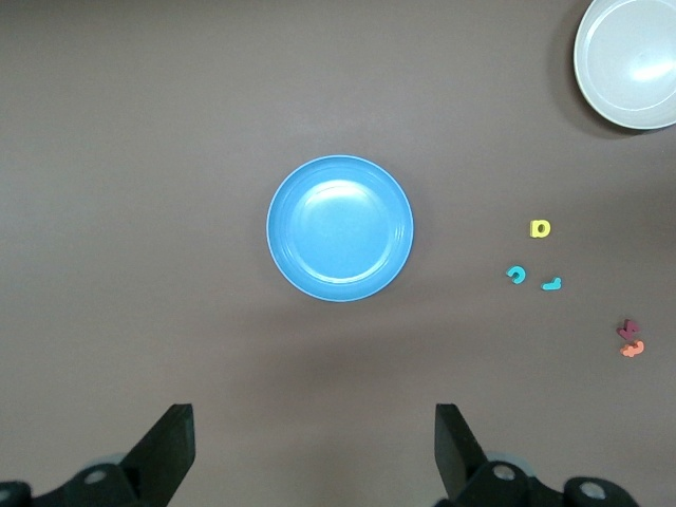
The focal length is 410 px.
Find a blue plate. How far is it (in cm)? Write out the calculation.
Position in the image: (339, 216)
Opposite edges: (267, 228), (413, 228)
Apparent size = 413 - 267 = 146 px
Real size ~ 19.6 cm
Distance from the camera = focal length * real size / apparent size = 410 * 19.6 / 146 = 55.0 cm
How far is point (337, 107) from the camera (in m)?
0.554
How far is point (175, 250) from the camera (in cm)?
58.2
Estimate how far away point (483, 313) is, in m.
0.589
